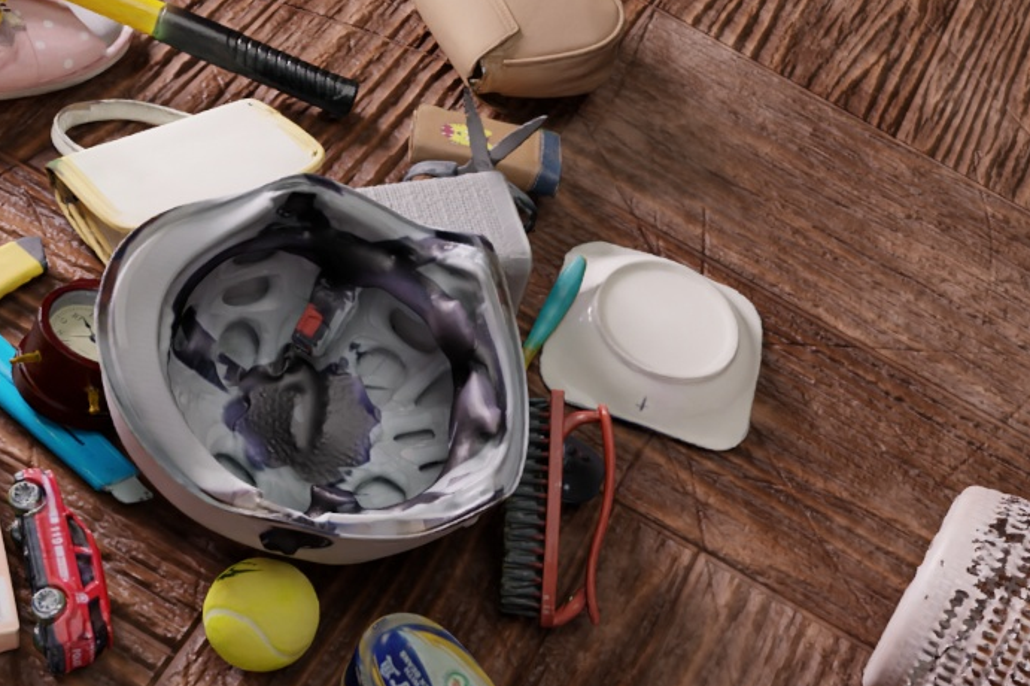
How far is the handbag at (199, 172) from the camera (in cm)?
95.7
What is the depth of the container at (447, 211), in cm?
94.6
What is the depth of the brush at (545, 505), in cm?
86.2
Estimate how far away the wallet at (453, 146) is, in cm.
104.2
